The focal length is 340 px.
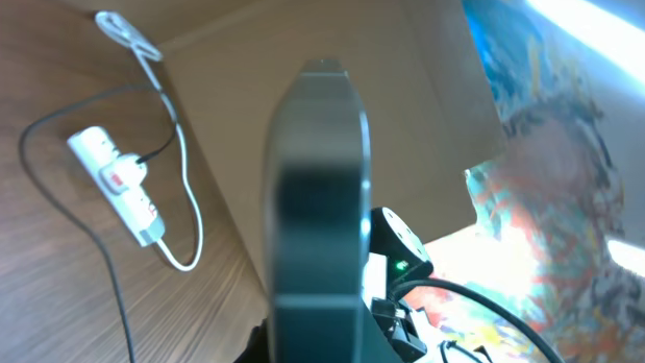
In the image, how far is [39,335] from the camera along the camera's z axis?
357 mm

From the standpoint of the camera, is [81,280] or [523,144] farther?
[523,144]

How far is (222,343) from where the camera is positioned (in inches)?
26.84

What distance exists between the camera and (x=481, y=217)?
237.7cm

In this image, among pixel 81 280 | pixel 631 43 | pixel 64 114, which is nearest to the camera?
pixel 81 280

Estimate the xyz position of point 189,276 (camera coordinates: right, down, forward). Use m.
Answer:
(-0.260, 0.186, 0.658)

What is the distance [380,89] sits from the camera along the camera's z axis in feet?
2.926

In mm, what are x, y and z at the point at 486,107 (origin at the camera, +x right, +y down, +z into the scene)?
(436, -196, 891)

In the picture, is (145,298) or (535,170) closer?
(145,298)

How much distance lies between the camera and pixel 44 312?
1.215 ft

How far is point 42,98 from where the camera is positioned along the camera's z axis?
476mm

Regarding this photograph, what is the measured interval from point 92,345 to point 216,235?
43.1 centimetres

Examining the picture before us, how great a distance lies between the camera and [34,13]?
0.522 m

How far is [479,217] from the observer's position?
93.62 inches

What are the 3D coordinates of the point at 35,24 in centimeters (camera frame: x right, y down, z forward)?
(-43.8, -24.0, 51.6)

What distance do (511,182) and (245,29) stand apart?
2.147 m

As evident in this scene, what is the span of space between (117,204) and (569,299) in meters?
2.900

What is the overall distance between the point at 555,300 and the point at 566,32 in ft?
6.100

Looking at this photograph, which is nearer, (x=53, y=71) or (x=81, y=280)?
(x=81, y=280)

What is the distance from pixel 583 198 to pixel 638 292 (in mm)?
783

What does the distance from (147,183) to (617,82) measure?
291.4cm

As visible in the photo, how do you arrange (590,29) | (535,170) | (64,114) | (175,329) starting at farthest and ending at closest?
(535,170)
(590,29)
(175,329)
(64,114)

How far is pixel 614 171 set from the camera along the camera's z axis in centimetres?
228.5
